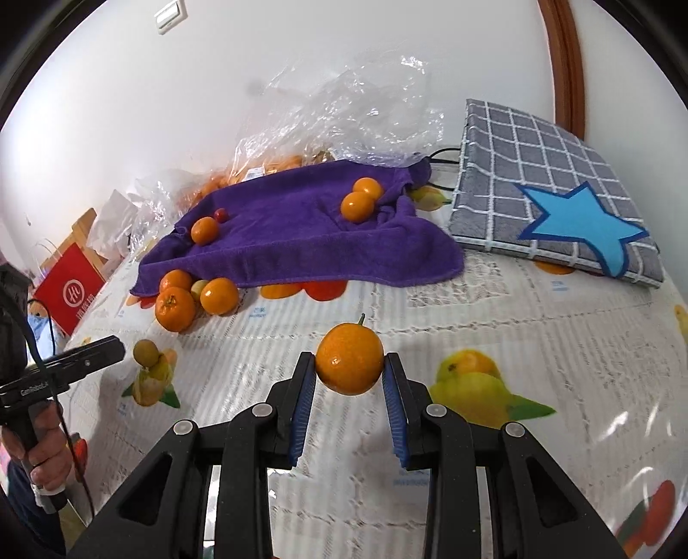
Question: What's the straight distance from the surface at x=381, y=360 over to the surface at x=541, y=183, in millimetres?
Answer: 283 mm

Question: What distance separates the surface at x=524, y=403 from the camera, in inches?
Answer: 4.5 in

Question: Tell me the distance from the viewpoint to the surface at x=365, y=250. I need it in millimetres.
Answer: 197 mm

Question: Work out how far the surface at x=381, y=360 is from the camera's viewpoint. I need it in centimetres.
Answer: 11.4 cm

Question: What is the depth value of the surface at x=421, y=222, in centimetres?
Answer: 18.8 cm

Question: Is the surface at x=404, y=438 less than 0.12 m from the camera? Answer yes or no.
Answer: yes

